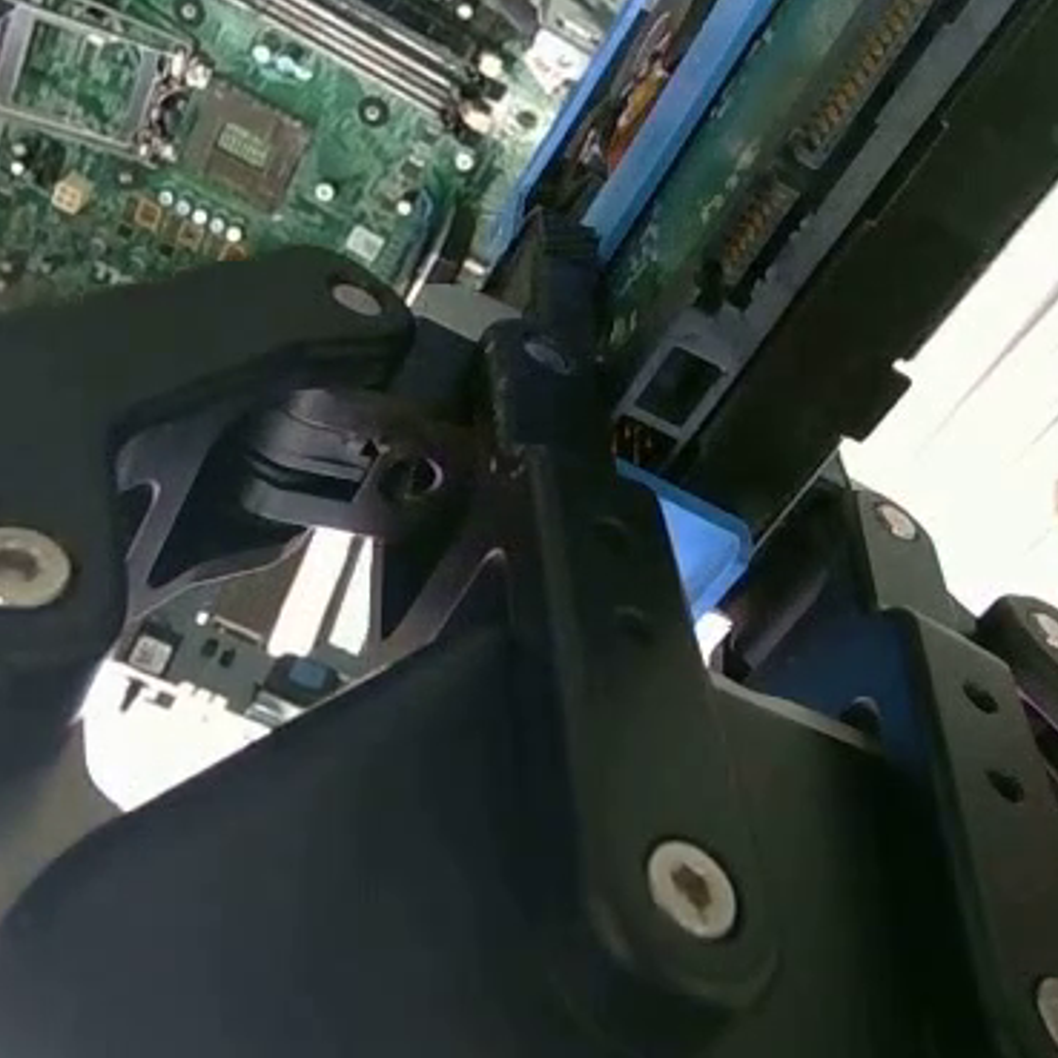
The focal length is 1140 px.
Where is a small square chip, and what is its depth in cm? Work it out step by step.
Pixel: (248, 147)
Opposite edges: (196, 122), (295, 174)
Apparent size = √((295 - 196)² + (174 - 122)²) = 112 px
True size ≈ 4.2 cm
Depth = focal length · true size / apparent size = 1140 · 4.2 / 112 = 42.8 cm
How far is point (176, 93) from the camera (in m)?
0.43
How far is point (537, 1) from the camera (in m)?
0.34
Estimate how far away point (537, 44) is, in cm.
34.2
